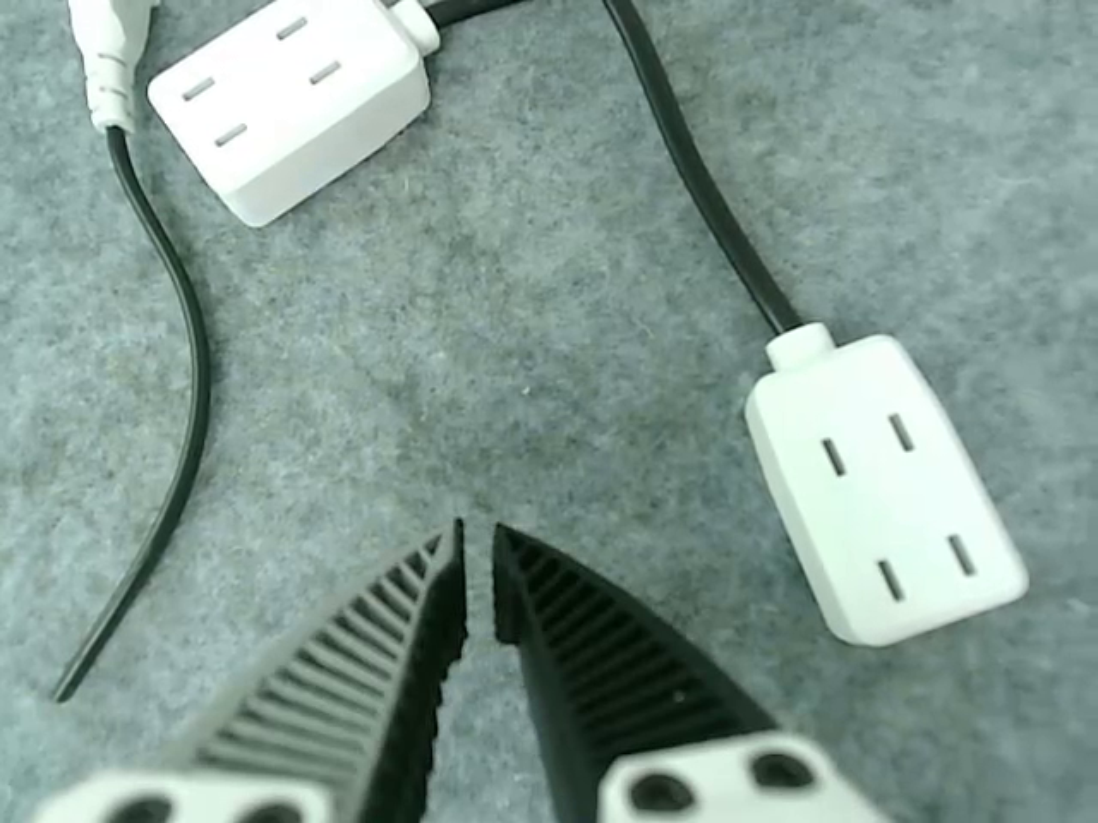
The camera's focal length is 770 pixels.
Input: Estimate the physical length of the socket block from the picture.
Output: 5.6 cm
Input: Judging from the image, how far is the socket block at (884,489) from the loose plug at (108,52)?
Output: 18.6 cm
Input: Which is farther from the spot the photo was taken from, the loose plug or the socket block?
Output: the loose plug
